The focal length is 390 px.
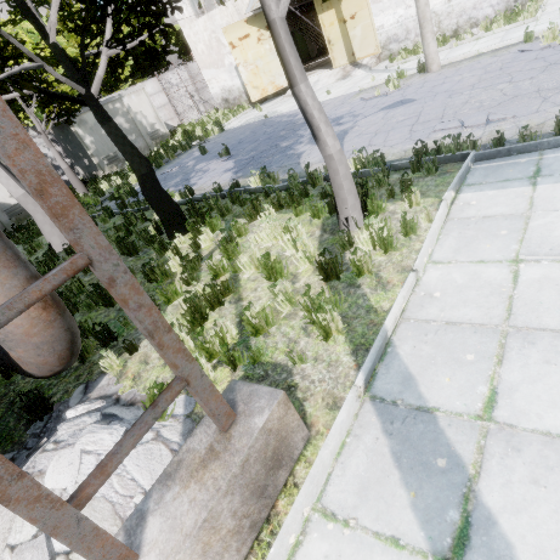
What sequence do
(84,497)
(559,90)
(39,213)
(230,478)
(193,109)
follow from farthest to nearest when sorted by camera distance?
(193,109)
(39,213)
(559,90)
(230,478)
(84,497)

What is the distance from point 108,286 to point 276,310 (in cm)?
298

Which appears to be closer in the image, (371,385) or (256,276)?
(371,385)

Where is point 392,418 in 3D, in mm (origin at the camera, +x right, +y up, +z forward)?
(927, -1129, 3092)

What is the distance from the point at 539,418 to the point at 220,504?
89.0 inches

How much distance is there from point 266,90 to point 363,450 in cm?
2334

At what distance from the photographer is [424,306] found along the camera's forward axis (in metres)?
3.98

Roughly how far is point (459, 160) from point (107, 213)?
1117 centimetres

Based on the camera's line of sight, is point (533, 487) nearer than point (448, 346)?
Yes

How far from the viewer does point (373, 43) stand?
19423mm

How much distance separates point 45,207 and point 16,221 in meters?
20.4

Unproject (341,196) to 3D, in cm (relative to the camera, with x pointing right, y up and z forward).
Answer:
(95, 126, 581)

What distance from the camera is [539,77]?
27.6 ft

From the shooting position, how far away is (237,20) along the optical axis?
22.6 meters

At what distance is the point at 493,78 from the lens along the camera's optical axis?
9.73 meters

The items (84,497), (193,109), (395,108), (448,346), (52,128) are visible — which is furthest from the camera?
(193,109)

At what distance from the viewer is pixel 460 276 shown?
412 centimetres

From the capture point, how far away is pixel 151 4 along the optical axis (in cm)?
740

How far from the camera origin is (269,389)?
309cm

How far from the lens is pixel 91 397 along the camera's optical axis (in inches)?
200

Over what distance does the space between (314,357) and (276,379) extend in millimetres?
448

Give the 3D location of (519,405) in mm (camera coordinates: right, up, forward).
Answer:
(1776, -927, 2732)

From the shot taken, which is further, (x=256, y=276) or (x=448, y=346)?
(x=256, y=276)
